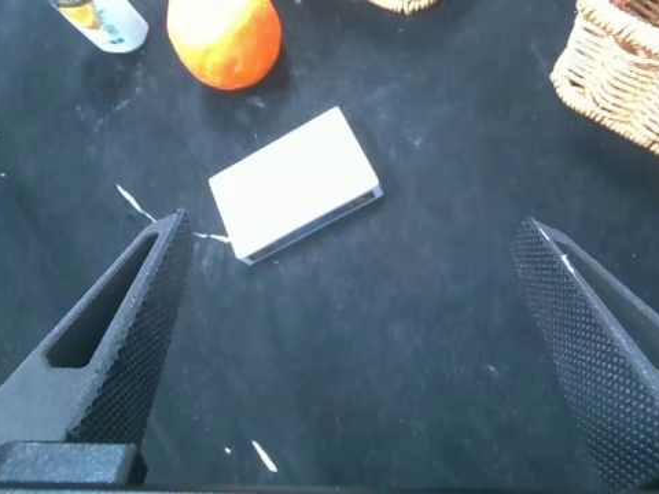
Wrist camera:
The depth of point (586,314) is 0.09 m.
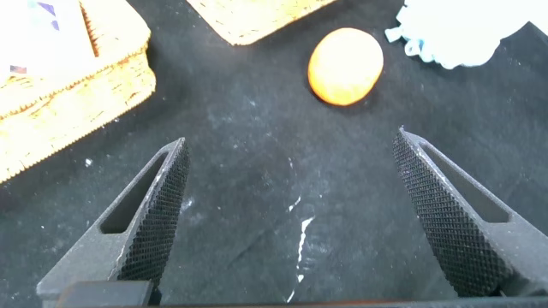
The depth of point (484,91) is 0.39 m.
